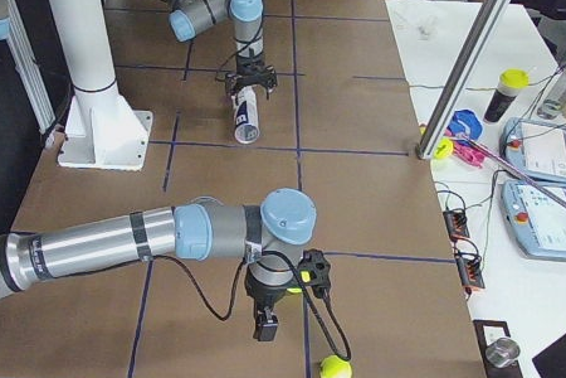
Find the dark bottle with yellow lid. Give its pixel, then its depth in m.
(511, 81), 1.560 m
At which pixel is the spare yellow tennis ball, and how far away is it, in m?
(443, 148), 1.551 m
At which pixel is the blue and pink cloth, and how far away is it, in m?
(467, 122), 1.677 m
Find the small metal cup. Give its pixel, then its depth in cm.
(501, 353), 107.4 cm
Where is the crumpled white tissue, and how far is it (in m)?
(419, 18), 2.103 m
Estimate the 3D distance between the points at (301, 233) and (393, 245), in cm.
72.9
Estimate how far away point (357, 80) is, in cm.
166.9
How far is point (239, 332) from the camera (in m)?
1.100
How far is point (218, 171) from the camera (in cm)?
140.3
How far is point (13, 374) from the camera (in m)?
1.040
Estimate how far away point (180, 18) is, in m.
1.216
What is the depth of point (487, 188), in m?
1.507
